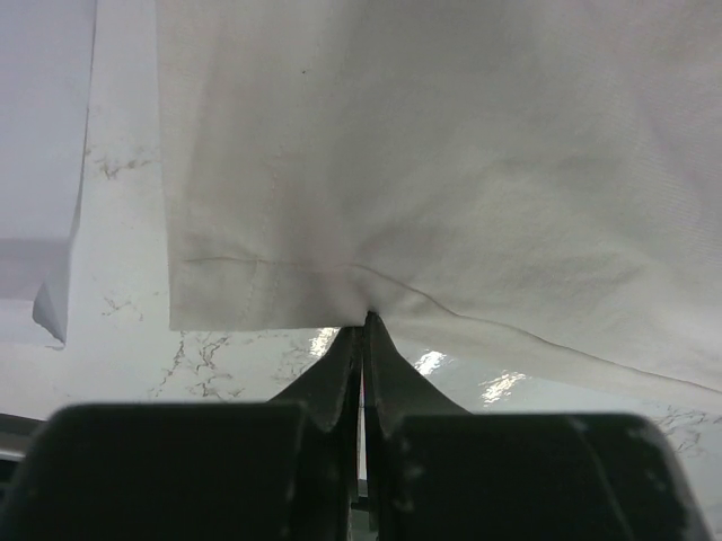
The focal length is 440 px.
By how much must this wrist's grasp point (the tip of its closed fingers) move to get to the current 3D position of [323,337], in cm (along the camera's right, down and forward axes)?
(-1.4, 0.4, 0.7)

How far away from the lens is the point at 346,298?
14.0 centimetres

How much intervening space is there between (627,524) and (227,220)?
0.366 feet

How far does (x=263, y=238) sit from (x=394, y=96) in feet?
0.176

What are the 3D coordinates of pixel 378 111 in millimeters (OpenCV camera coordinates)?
(2, -37, 100)

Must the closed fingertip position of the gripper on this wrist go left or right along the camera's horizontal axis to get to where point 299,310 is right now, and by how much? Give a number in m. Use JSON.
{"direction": "left", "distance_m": 0.021}

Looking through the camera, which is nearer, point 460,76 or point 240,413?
point 240,413

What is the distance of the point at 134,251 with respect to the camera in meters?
0.129

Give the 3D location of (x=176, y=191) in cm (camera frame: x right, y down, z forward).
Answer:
(-5.0, -2.1, 11.4)

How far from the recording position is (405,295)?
138mm

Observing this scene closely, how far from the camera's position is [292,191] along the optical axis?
4.53 inches

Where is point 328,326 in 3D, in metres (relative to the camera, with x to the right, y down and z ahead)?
(-0.013, 0.018, 0.150)

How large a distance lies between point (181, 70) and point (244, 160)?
0.024m

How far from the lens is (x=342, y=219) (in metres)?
0.121

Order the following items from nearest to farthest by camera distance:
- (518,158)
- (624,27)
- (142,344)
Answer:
(624,27) → (518,158) → (142,344)

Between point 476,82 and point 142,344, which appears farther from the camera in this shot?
point 142,344

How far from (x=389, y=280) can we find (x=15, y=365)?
0.151 meters

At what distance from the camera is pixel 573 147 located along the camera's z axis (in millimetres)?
106

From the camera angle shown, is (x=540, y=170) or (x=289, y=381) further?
(x=289, y=381)

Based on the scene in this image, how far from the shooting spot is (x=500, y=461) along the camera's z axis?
31 mm

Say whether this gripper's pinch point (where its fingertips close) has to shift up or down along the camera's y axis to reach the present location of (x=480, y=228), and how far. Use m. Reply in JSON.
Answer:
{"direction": "up", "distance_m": 0.031}

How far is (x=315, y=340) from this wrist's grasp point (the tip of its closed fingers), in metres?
0.020

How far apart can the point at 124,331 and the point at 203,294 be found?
0.129 feet

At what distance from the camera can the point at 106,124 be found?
102mm

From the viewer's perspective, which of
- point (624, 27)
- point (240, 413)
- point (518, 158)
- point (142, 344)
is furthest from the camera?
point (142, 344)

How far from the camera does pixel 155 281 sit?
137 millimetres

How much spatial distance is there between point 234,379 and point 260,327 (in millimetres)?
37
